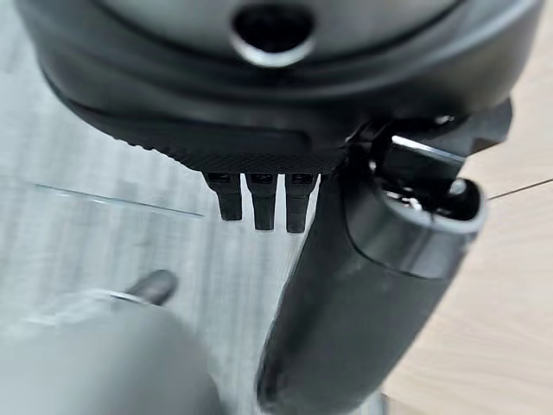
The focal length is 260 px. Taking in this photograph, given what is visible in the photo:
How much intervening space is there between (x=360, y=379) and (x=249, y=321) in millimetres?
597

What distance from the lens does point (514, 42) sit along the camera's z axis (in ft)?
0.15

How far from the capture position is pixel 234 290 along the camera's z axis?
25.44 inches

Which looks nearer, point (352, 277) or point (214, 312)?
point (352, 277)

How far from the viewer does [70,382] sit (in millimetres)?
115

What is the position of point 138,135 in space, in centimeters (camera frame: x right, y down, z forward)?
(-3.5, -1.9, 6.1)

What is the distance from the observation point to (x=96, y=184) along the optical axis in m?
0.59

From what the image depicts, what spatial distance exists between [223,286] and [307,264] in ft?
1.98

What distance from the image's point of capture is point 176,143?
64 mm

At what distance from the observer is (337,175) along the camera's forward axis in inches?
2.65

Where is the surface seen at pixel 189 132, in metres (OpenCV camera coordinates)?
(-0.023, -0.019, 0.060)

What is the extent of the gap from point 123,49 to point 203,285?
635 millimetres

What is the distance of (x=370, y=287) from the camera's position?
6.6cm

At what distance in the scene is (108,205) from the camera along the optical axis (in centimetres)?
58.7

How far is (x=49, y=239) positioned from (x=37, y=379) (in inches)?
23.15

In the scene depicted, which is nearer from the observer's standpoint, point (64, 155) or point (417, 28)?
point (417, 28)

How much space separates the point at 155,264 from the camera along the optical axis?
1.963 ft

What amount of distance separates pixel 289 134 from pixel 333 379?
3.45 inches

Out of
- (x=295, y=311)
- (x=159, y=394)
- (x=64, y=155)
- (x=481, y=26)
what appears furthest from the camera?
(x=64, y=155)

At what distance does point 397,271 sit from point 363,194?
0.02m

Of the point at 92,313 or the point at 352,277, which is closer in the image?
the point at 352,277

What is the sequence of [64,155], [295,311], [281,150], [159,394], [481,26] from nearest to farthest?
1. [481,26]
2. [281,150]
3. [295,311]
4. [159,394]
5. [64,155]

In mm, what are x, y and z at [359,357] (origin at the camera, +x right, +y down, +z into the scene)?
(23, 45, 85)
